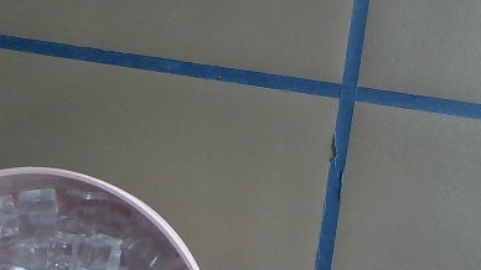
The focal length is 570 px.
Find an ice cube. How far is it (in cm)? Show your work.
Pixel: (37, 207)
Edges: (36, 190), (39, 230)
Apparent size = sqrt((39 - 36)^2 + (230 - 190)^2) = 40 px
Physical size: about 2.4 cm
Depth = focal length * physical size / apparent size = 570 * 2.4 / 40 = 34.2 cm
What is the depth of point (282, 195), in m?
0.39
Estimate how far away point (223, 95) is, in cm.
39.6
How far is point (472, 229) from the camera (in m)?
0.37
